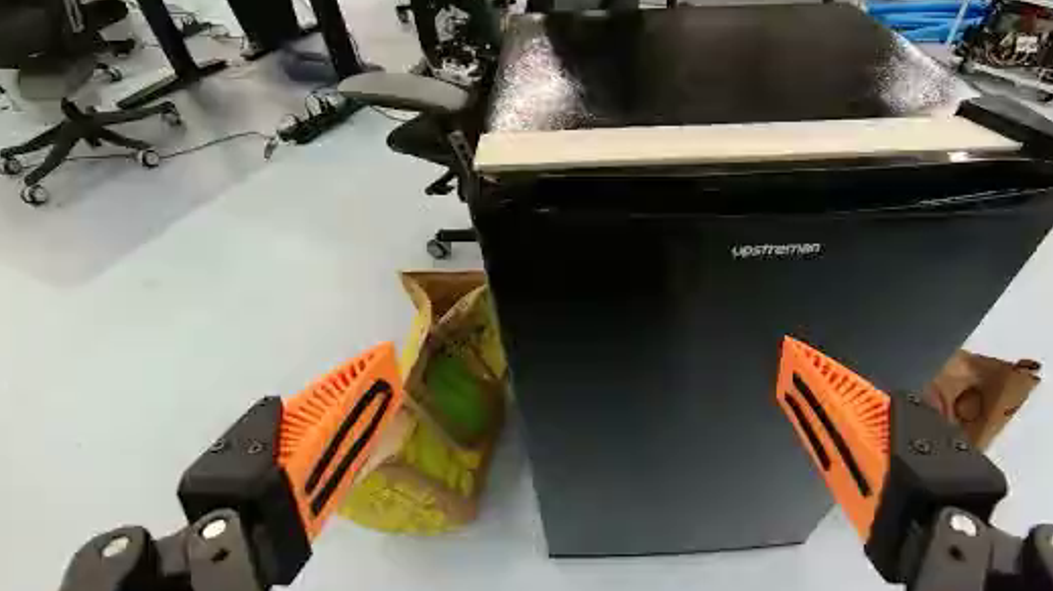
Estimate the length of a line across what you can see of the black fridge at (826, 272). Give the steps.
Physical size ≈ 44.7 cm
Endpoints: (493, 289), (1023, 263)
Size in the image = sqrt((1023 - 493)^2 + (289 - 263)^2) = 531 px
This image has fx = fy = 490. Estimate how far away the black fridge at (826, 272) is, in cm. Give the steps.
Distance from the camera = focal length * physical size / size in the image = 490 * 44.7 / 531 = 41.2 cm
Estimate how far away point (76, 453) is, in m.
1.019
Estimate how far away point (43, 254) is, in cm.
152.9
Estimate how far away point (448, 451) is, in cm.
90.0
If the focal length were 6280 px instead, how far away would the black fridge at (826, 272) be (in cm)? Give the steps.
Distance from the camera = focal length * physical size / size in the image = 6280 * 44.7 / 531 = 528.7 cm
